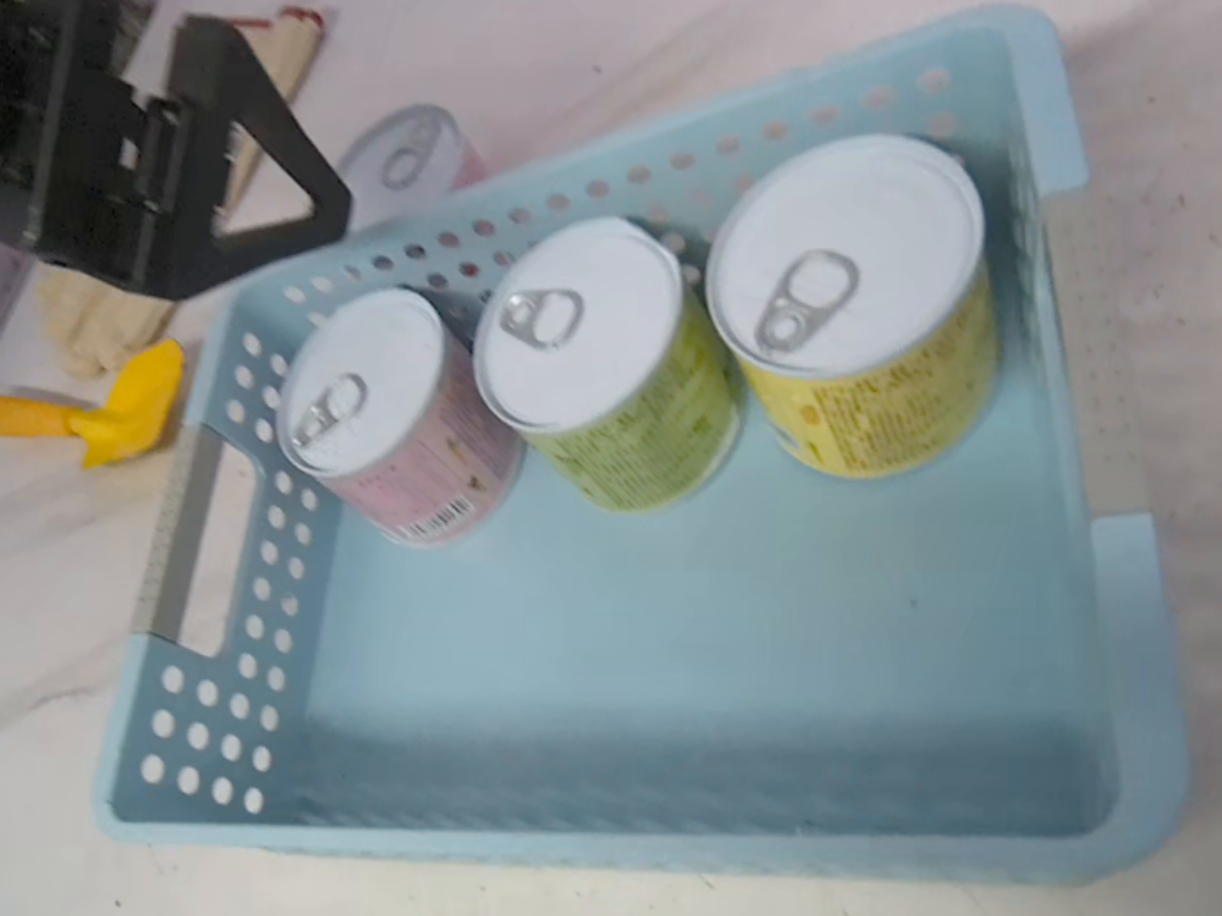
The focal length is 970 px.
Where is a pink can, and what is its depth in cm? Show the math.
Location: (388, 424)
Endpoints: (320, 327), (468, 530)
Apparent size = √((468 - 320)² + (530 - 327)²) = 251 px
Real size ≈ 9.4 cm
Depth = focal length · real size / apparent size = 970 · 9.4 / 251 = 36.3 cm
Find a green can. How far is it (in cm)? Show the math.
Location: (600, 358)
Endpoints: (516, 265), (717, 466)
Apparent size = √((717 - 516)² + (466 - 265)²) = 284 px
Real size ≈ 9.5 cm
Depth = focal length · real size / apparent size = 970 · 9.5 / 284 = 32.4 cm
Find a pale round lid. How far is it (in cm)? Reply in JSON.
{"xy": [850, 244], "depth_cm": 27.7}
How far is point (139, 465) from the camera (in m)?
0.529
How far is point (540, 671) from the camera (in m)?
0.347
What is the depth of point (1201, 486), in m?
0.264
